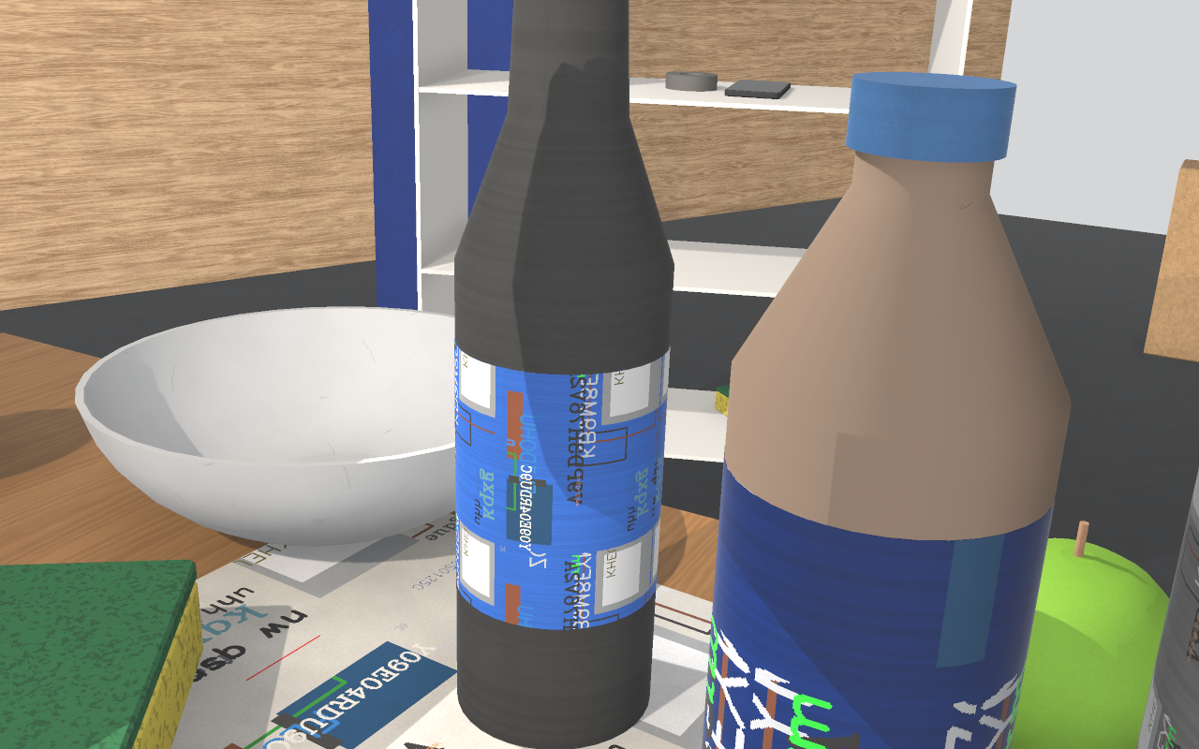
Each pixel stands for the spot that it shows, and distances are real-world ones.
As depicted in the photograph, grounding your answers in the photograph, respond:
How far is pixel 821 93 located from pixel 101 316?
200.3 cm

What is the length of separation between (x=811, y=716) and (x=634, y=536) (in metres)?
0.102

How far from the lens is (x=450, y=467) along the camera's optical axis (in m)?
0.413

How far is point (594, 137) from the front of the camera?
0.978ft

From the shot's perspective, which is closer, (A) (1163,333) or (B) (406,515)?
(B) (406,515)

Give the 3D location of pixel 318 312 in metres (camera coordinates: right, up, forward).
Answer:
(-0.132, 0.029, 0.556)

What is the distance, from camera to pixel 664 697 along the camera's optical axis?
369 mm

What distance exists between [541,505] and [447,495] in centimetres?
11.6

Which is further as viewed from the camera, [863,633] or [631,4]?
[631,4]

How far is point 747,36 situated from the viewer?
4.142 m

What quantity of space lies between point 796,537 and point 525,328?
103mm

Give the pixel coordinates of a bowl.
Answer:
(286, 416)

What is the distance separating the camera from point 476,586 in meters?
0.336

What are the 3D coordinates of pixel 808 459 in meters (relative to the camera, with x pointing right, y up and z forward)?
(0.039, -0.016, 0.222)

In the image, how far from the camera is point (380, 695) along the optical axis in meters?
0.365

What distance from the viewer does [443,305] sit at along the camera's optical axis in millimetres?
1699

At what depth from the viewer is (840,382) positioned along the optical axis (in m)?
0.218

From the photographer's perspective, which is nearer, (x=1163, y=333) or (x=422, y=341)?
(x=422, y=341)
